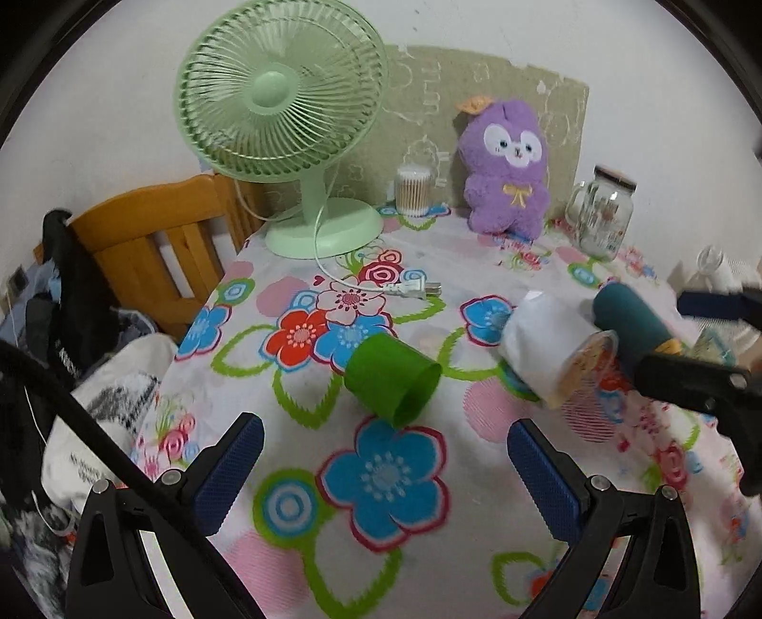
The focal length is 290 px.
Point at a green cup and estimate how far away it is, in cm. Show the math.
Position in the image: (392, 380)
Edges: (370, 411), (409, 346)
Span in pixels = √((409 - 370)² + (411 - 346)²) = 76 px
True span ≈ 4.9 cm
Depth = focal length · true span / span in pixels = 290 · 4.9 / 76 = 18.7 cm
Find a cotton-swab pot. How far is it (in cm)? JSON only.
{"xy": [412, 191], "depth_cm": 41.2}
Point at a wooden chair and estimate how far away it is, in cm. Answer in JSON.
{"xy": [157, 238], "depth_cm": 48.5}
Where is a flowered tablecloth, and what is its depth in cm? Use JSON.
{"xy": [295, 519], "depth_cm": 15.3}
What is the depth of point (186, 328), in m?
0.653
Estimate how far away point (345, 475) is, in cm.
17.6
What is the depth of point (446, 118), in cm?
36.4
